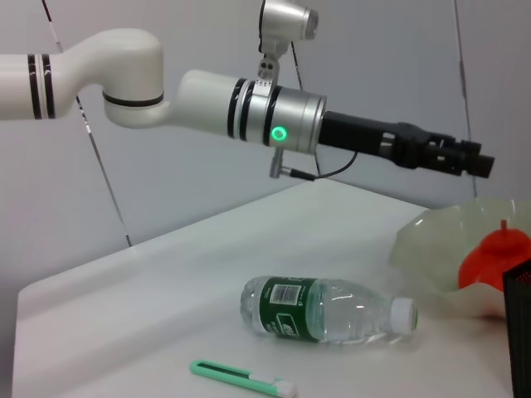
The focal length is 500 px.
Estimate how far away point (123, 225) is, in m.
0.917
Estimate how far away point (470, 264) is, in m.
0.490
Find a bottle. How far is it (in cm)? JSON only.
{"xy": [323, 309], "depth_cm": 48.5}
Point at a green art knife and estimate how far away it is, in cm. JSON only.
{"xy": [241, 377], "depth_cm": 47.3}
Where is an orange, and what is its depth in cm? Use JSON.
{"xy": [496, 253], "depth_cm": 47.9}
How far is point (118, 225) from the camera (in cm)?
91.3
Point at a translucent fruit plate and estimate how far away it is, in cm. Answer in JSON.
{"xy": [431, 249], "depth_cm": 58.1}
